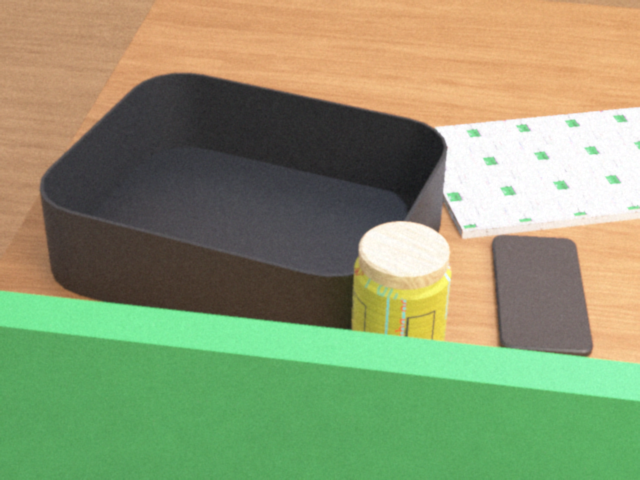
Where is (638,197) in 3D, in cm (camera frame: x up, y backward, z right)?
(3.9, -113.0, 29.1)

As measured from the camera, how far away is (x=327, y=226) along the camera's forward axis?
1096 millimetres

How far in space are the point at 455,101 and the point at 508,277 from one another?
30.6 cm

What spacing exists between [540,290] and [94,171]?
0.399m

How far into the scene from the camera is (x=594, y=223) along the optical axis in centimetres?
111.3

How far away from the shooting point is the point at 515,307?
100.2cm

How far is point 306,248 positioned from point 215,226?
0.283ft

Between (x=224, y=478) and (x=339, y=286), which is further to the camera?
(x=339, y=286)

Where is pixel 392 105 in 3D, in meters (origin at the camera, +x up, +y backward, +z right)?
(0.139, -1.275, 0.075)

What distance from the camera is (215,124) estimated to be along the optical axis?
3.854ft

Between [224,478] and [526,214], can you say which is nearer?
[224,478]

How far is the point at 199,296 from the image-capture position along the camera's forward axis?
3.169 ft

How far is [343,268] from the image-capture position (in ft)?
3.438

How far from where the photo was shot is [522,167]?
116.7 centimetres

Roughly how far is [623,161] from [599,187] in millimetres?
55

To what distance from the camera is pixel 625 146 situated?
1201 millimetres

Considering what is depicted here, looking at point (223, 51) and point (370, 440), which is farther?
point (223, 51)

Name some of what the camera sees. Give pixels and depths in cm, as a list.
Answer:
- bin [234, 199]: 112.8 cm
